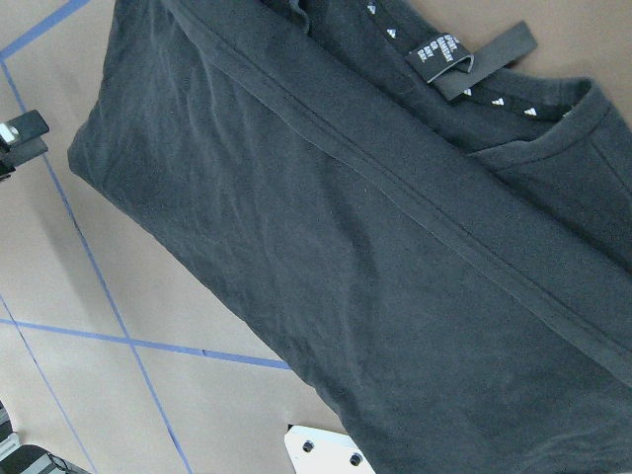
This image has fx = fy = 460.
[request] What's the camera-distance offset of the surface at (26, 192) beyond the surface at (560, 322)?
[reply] Around 0.345 metres
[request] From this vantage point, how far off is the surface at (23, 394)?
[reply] Around 1.059 metres
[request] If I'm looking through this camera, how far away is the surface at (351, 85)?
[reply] Around 0.310 metres
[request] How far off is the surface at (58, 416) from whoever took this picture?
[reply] Around 0.979 metres
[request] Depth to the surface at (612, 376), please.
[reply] Around 0.294 metres
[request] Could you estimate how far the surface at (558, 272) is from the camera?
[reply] Around 0.283 metres
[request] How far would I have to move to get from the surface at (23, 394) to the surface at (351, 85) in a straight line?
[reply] Around 1.133 metres
